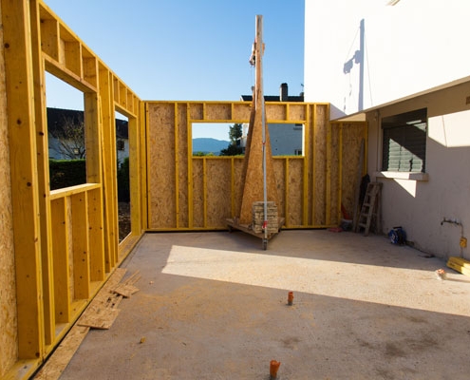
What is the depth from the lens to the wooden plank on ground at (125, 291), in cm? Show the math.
Opposite edges: (112, 290), (137, 291)
Physical size across the line of sight: about 34.2 cm
Size in the image = sqrt((137 - 112)^2 + (291 - 290)^2) = 25 px
Focal length: about 360 px
Distance = focal length * physical size / size in the image = 360 * 34.2 / 25 = 492.5 cm
